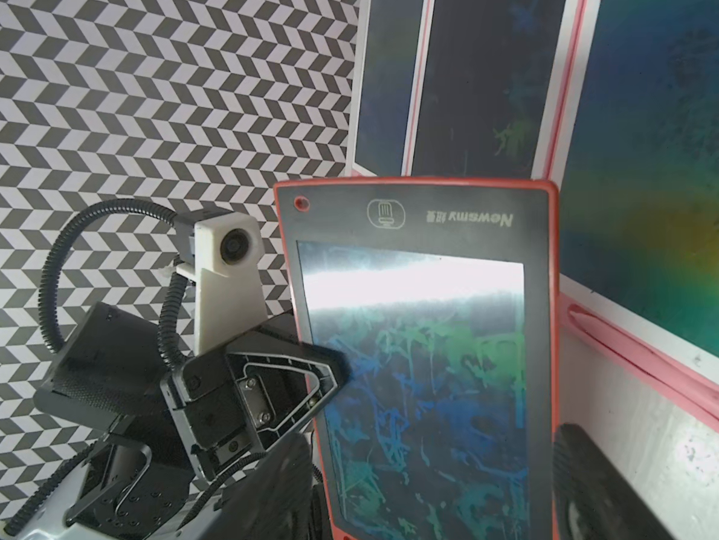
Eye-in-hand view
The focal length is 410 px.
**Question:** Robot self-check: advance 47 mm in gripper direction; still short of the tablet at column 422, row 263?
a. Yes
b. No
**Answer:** a. Yes

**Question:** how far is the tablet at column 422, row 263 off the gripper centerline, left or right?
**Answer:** right: 1.4 cm

